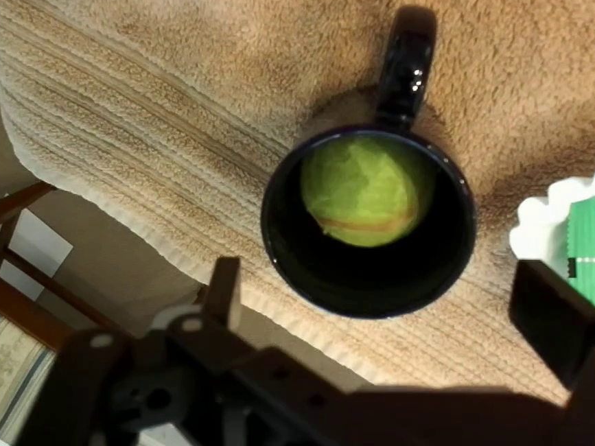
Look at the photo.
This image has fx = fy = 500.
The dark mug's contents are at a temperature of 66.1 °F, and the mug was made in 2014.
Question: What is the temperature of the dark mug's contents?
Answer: The dark mug's contents are at 66.1 °F.

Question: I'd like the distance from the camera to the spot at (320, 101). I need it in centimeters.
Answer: 27.0 centimeters

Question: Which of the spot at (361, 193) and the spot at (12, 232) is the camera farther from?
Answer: the spot at (12, 232)

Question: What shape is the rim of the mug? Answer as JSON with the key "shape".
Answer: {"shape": "round"}

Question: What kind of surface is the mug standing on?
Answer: The mug is standing on a tan, towel-like cloth.

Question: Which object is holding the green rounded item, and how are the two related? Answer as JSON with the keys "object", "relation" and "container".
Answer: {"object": "green rounded item", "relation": "in", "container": "dark mug"}

